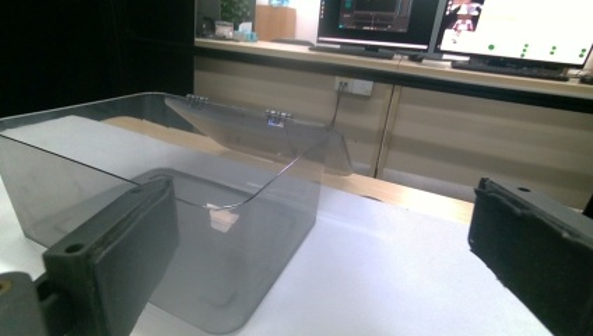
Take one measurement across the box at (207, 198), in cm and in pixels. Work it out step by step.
Physical size ≈ 25.0 cm
Endpoints: (45, 111), (296, 246)
Apparent size = √((296 - 45)² + (246 - 111)²) = 285 px
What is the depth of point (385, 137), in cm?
144.7
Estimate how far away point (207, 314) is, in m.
0.20
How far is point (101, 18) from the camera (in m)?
1.28
